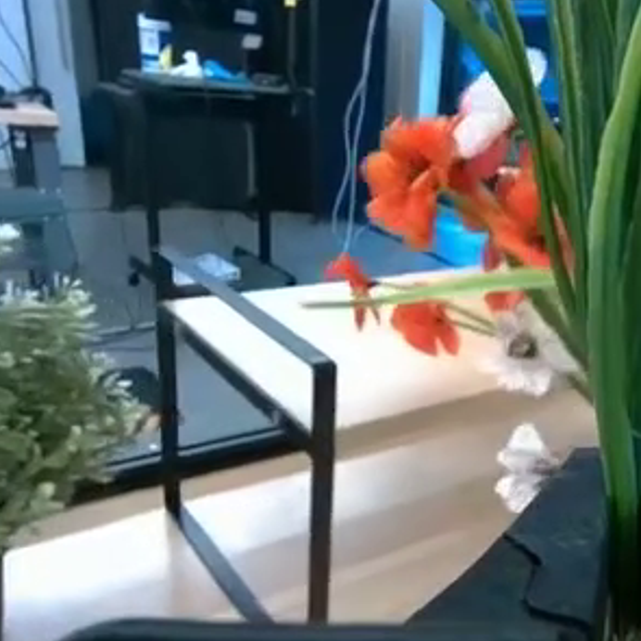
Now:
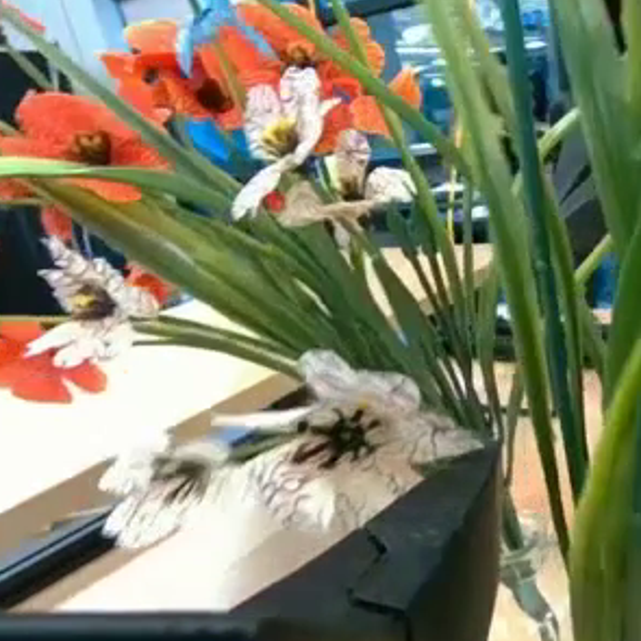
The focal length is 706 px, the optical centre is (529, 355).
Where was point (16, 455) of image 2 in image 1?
[360, 378]
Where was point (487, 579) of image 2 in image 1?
on the gripper
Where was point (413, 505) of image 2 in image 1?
on the gripper
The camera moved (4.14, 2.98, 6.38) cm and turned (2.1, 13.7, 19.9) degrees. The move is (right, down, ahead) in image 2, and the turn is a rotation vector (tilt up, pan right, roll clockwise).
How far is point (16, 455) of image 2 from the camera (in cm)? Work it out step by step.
In image 1: (360, 378)
Lens distortion: too large to triangulate
Depth ≈ 27.2 cm
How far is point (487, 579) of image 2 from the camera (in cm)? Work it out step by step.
In image 1: it moves with the camera, so can't triangulate
Depth ≈ 9.1 cm
